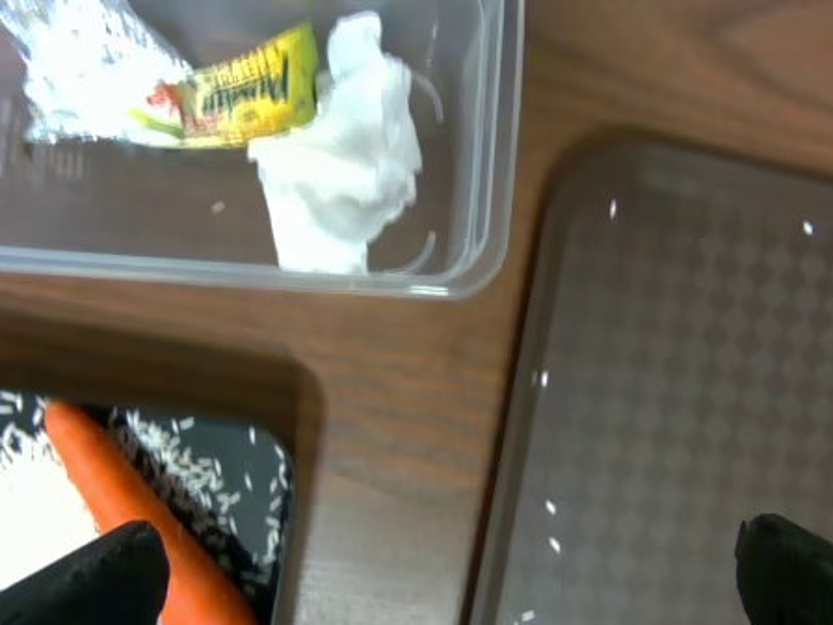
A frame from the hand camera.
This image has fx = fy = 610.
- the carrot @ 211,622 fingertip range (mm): 200
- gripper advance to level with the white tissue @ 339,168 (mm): 195
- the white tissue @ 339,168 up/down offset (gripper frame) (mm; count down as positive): -22
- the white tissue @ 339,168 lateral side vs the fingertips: left
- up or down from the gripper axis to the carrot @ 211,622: down
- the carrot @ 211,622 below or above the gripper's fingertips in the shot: below
